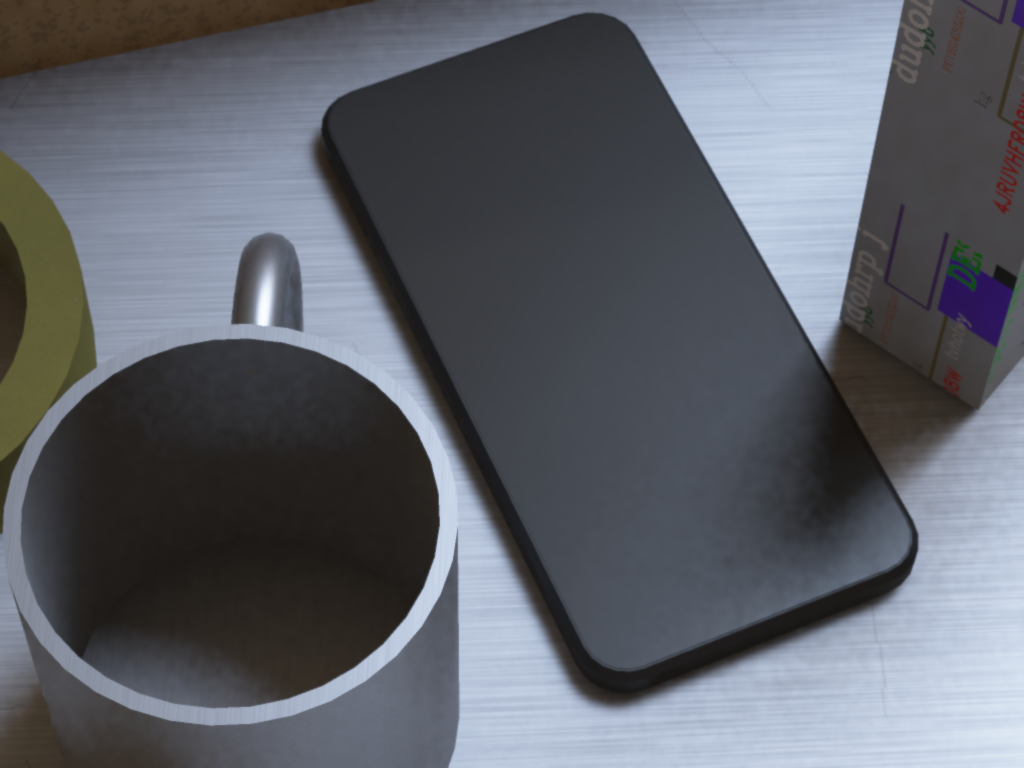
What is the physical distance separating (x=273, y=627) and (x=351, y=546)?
22mm

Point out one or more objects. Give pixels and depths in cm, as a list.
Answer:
- mug [240, 551]: 57.0 cm

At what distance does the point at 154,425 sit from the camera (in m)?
0.526

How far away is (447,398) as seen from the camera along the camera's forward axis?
0.589 meters

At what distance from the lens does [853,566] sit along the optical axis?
56.6cm

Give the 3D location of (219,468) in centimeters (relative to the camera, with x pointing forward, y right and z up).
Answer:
(54.7, -5.5, -1.6)

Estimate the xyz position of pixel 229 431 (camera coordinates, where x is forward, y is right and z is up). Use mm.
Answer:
(536, -52, -9)

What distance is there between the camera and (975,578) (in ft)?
1.883

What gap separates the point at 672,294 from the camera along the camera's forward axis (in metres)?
0.597

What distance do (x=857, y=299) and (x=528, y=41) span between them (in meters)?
0.095

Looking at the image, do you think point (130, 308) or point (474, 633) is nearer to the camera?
point (474, 633)

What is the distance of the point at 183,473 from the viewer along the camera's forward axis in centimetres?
54.5

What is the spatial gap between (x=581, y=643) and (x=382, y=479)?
0.179 feet

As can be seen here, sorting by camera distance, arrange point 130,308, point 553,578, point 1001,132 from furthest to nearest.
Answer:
point 130,308 → point 553,578 → point 1001,132

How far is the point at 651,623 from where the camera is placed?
0.559 metres

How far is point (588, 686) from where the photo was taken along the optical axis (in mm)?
561

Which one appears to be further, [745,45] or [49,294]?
[745,45]
